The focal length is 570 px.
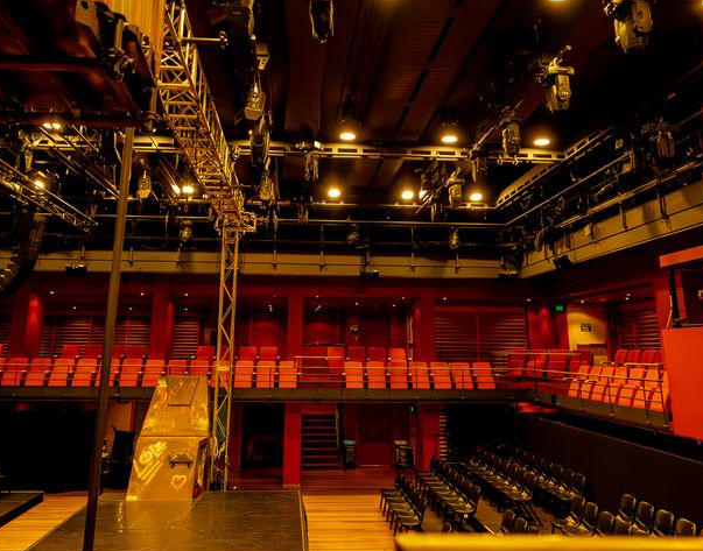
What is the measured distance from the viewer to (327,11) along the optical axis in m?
5.62

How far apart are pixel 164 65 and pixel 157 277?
10.1 meters

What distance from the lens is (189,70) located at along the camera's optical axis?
5925mm

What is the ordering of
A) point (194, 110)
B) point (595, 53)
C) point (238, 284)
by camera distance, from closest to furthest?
point (194, 110)
point (595, 53)
point (238, 284)

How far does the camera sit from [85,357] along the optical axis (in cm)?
1513

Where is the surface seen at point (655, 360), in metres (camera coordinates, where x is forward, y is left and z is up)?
(12.52, -6.22, -1.68)

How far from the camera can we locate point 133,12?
1.88 m

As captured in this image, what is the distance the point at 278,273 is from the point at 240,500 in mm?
7588

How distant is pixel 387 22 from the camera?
7.31 meters

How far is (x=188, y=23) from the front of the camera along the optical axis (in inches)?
239

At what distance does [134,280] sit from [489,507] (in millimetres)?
10151

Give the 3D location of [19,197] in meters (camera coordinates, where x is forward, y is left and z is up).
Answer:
(11.15, 6.80, 1.60)

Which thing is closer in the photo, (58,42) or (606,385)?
(58,42)

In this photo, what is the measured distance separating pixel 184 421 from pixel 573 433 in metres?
6.59

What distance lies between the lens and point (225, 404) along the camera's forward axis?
10699mm

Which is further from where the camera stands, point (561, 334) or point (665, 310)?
point (561, 334)

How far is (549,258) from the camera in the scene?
14.2m

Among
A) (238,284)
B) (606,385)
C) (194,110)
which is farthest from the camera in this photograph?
(238,284)

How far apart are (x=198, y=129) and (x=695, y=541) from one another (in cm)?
712

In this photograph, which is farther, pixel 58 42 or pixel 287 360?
pixel 287 360

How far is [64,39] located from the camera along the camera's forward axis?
6.14 ft

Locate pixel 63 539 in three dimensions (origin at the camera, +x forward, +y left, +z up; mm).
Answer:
(6454, 3186, -2882)

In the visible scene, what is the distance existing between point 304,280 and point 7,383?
7.45 metres
